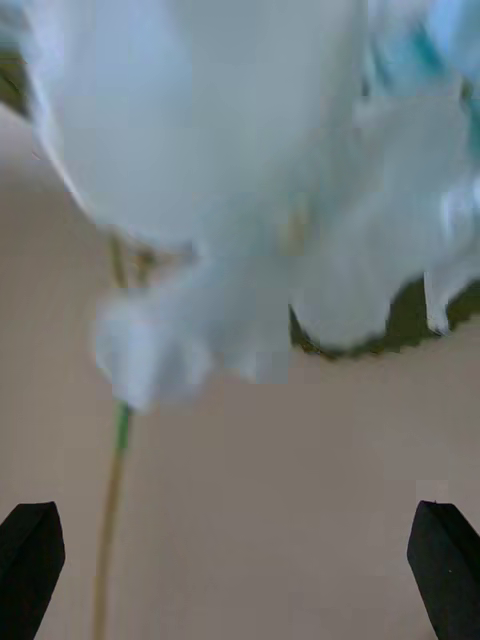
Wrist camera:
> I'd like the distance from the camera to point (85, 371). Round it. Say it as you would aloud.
Fourteen centimetres.
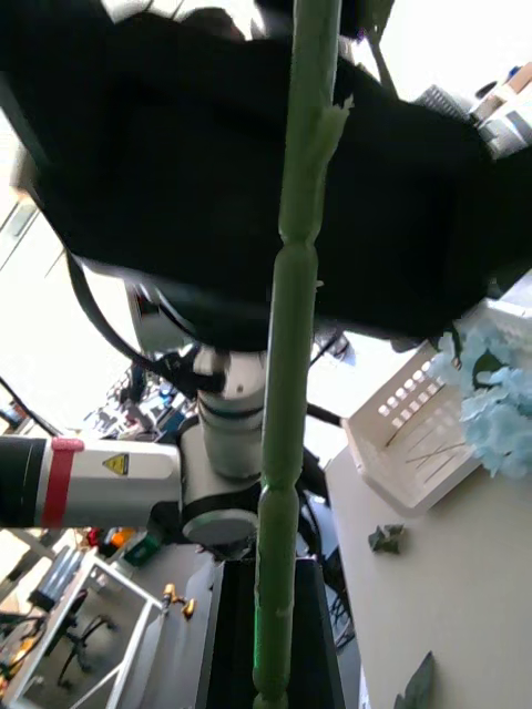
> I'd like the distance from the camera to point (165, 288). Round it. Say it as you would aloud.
Eleven centimetres.
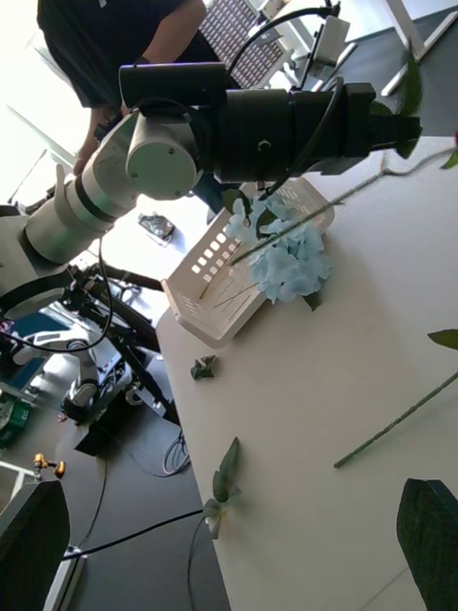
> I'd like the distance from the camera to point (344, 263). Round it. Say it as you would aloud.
Sixty-six centimetres.
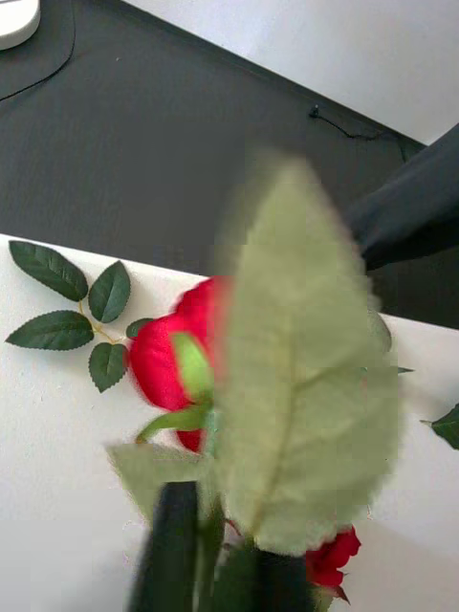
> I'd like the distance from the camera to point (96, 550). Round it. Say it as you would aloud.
Twenty-five centimetres.
